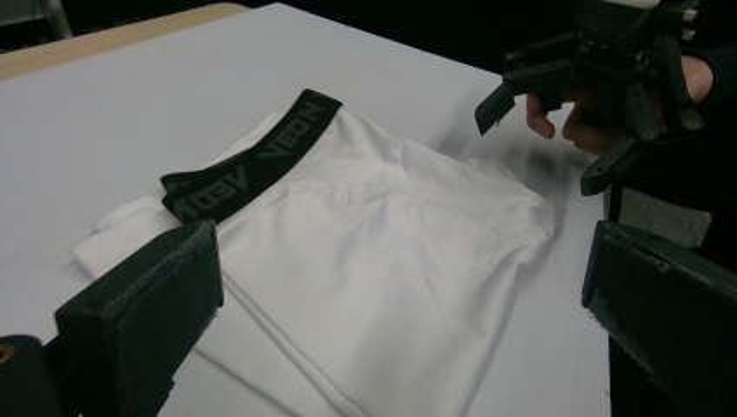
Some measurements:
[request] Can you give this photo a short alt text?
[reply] White garment with dark waistband on a table
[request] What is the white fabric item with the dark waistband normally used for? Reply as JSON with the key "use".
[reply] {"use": "being worn as clothing"}
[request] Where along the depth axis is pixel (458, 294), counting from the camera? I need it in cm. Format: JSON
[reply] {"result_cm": 24}
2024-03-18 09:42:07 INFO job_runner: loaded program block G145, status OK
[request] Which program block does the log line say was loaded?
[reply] Block G145
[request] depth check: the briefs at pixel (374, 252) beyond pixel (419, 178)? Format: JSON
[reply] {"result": false}
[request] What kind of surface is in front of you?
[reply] It is a flat, white tabletop with a light wood-coloured edge.
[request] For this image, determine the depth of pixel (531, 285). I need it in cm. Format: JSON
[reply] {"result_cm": 25}
